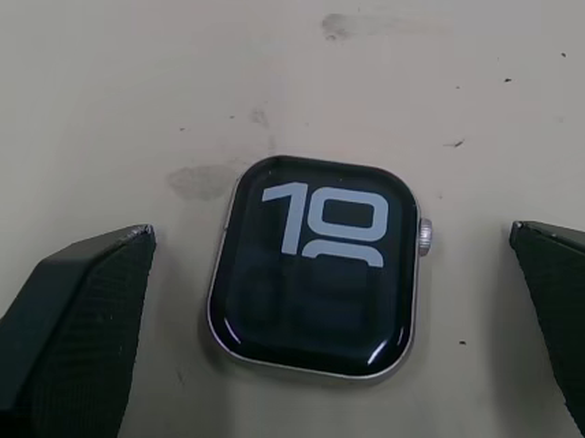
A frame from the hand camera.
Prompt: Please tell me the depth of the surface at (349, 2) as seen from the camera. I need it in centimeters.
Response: around 14.0 centimeters

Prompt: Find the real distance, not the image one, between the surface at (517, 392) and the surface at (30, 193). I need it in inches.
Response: around 4.1 inches

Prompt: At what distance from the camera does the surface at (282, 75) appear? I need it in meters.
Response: around 0.129 meters

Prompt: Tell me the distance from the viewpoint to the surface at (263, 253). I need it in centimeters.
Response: around 9.9 centimeters

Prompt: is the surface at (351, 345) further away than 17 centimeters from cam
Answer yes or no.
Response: no

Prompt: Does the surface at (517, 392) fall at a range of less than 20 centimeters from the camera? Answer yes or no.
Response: yes

